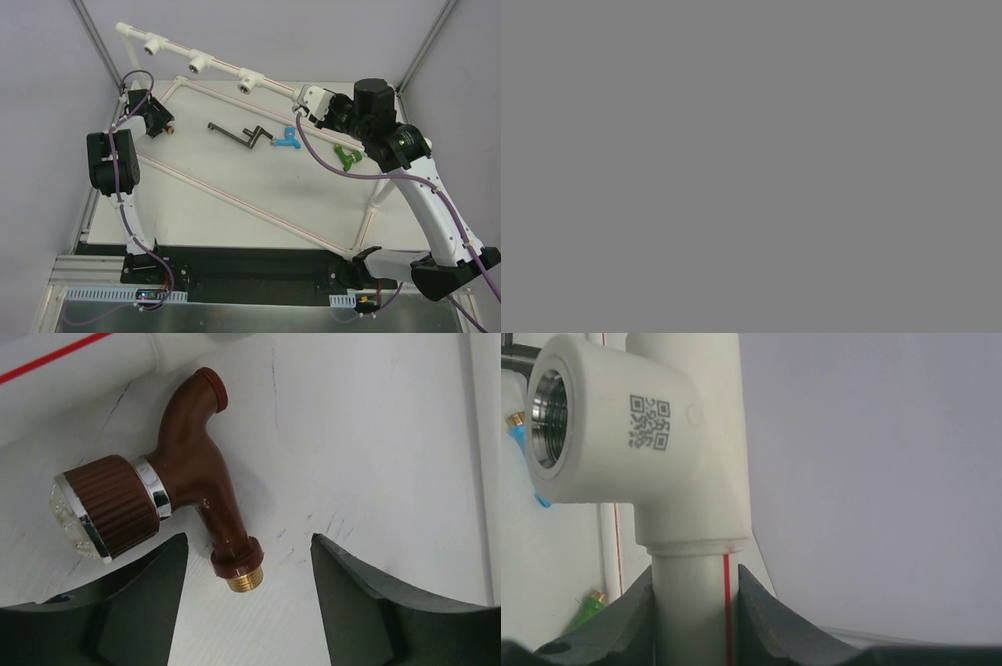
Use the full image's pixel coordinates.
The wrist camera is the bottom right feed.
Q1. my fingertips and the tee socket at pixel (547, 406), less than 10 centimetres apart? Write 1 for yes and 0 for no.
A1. 1

